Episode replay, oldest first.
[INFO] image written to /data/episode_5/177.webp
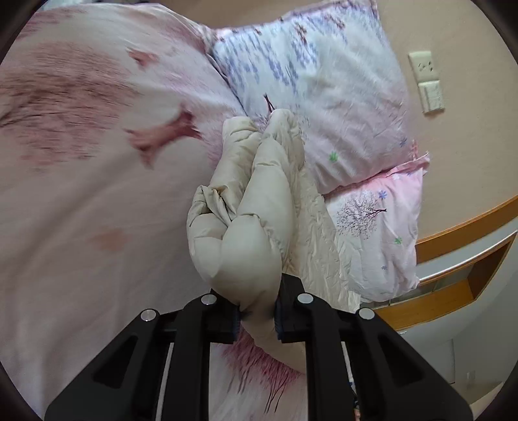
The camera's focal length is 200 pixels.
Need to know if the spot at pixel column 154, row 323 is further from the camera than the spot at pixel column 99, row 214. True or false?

False.

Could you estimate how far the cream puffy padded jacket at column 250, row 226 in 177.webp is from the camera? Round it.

I'd estimate 0.08 metres.

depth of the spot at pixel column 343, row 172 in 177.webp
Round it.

Looks like 0.40 metres.

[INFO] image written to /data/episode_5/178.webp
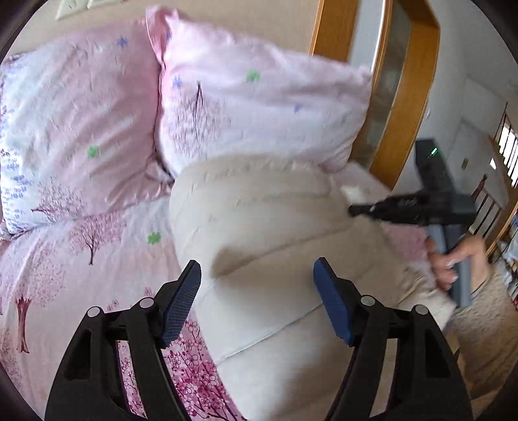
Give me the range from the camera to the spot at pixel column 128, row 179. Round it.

The depth is 0.29 metres.

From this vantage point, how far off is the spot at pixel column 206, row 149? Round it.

The depth is 0.32 metres.

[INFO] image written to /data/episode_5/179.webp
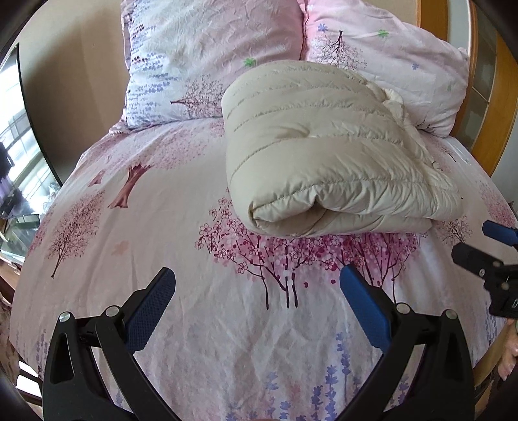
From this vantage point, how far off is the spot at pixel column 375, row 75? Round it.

Close to 0.32 metres.

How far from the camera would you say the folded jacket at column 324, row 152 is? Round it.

Somewhere near 0.13 metres.

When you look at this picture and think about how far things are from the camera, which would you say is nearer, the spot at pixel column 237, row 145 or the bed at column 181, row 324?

The bed at column 181, row 324, it seems.

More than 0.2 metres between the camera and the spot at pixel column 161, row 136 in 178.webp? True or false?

True.

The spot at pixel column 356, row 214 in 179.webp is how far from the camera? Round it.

The depth is 0.15 metres.

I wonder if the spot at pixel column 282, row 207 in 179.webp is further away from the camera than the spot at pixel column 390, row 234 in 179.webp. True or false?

False.

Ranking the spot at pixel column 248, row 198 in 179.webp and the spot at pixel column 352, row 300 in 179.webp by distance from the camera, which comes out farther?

I'd go with the spot at pixel column 248, row 198 in 179.webp.

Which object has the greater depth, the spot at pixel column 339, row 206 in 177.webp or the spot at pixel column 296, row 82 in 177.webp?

That's the spot at pixel column 339, row 206 in 177.webp.

